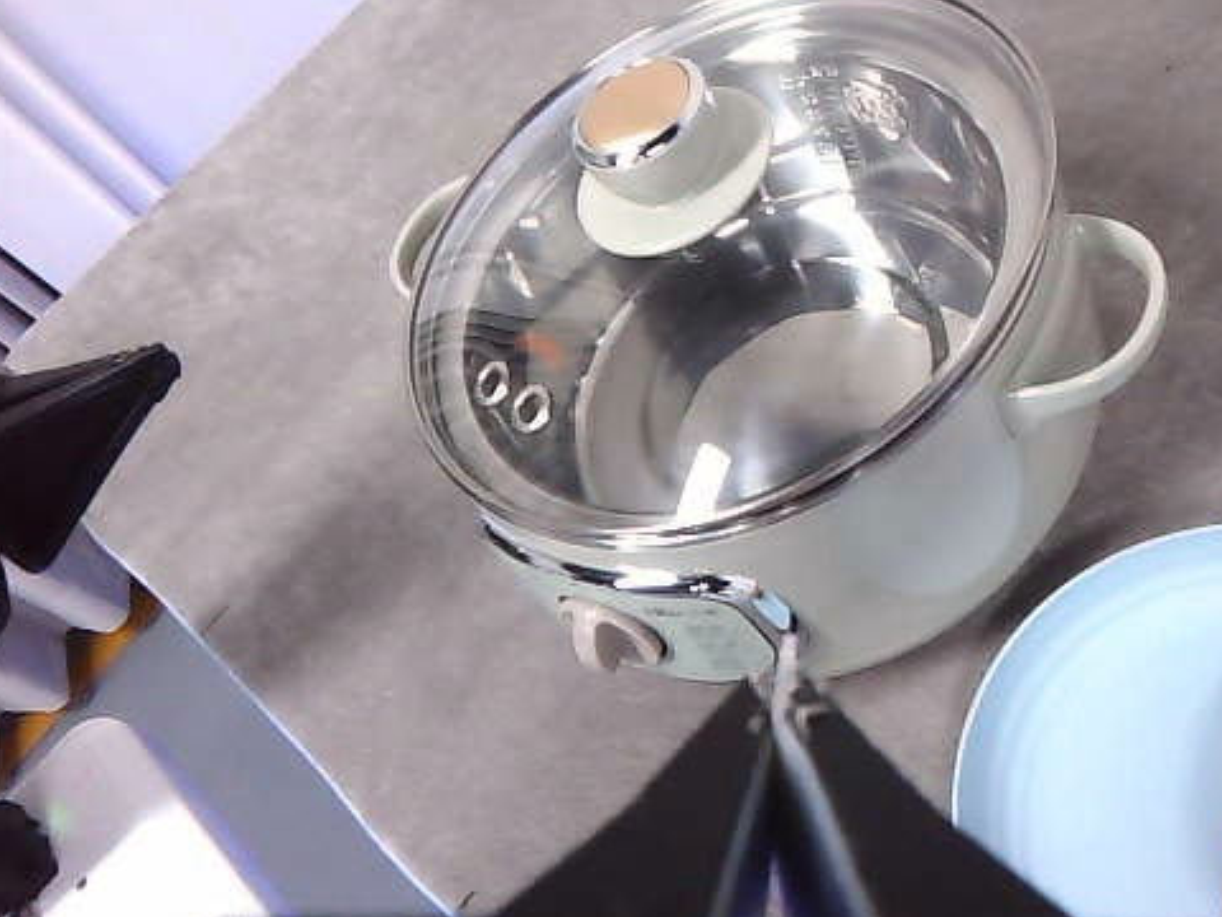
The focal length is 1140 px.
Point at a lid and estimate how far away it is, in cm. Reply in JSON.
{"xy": [744, 248], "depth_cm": 50.3}
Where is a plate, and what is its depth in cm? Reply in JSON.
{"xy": [1123, 727], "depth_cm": 39.7}
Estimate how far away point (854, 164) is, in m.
0.463
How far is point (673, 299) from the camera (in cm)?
50.4
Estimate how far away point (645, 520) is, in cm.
34.6
